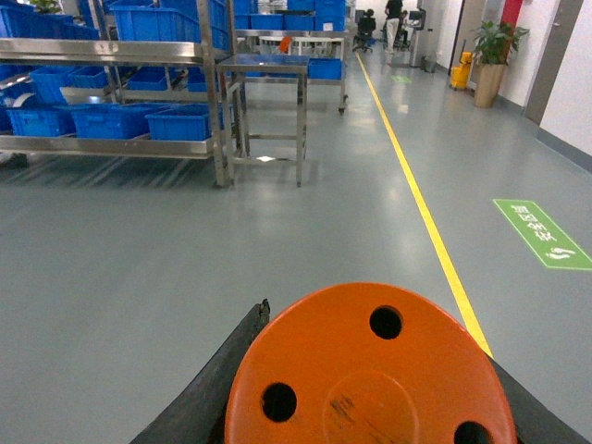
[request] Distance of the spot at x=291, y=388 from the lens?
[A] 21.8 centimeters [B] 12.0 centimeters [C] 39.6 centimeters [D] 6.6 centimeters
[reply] [D]
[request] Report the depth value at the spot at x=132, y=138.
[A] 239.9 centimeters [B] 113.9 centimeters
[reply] [A]
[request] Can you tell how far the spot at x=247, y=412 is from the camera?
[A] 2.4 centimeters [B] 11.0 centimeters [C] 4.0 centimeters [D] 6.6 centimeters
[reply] [D]
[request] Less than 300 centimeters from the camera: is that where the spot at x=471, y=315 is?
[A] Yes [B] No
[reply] [A]
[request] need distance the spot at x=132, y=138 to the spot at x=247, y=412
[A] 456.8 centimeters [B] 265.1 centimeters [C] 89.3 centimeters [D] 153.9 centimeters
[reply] [B]
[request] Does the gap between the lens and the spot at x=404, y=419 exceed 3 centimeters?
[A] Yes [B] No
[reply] [A]
